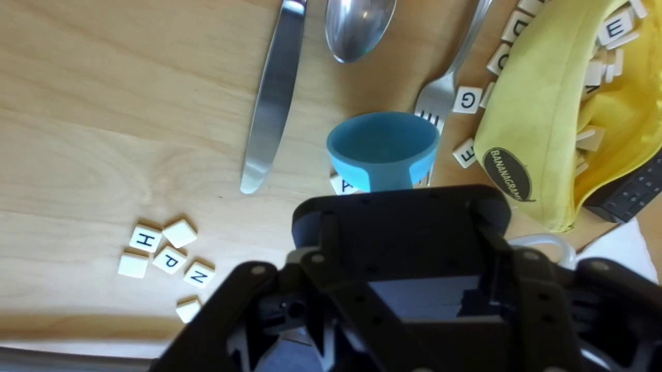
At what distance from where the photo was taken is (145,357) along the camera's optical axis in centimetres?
33.6

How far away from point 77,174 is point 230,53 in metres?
0.131

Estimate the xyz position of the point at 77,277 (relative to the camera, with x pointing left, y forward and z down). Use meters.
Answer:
(0.195, 0.289, 0.068)

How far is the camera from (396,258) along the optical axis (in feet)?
0.454

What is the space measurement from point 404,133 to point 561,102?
105 millimetres

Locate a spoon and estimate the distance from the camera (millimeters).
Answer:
[358,28], 224 millimeters

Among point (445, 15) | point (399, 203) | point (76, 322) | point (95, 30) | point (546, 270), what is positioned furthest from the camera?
point (76, 322)

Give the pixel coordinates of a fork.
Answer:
(437, 95)

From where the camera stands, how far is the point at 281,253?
1.023 feet

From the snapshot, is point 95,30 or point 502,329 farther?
point 95,30

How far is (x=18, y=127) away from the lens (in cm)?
23.5

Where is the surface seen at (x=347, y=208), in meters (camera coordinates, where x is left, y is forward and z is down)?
(-0.006, 0.159, 0.009)

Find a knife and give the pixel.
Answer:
(274, 103)

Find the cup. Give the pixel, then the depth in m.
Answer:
[382,140], 0.228 m

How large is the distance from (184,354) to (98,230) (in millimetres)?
236

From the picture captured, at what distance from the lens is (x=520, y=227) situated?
13.65 inches

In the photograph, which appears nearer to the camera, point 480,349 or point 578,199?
point 480,349

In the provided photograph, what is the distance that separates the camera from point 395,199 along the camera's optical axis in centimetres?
16.1

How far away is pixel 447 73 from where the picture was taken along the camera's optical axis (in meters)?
0.263

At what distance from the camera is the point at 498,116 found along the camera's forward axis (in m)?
0.267

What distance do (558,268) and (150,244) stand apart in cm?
26.4
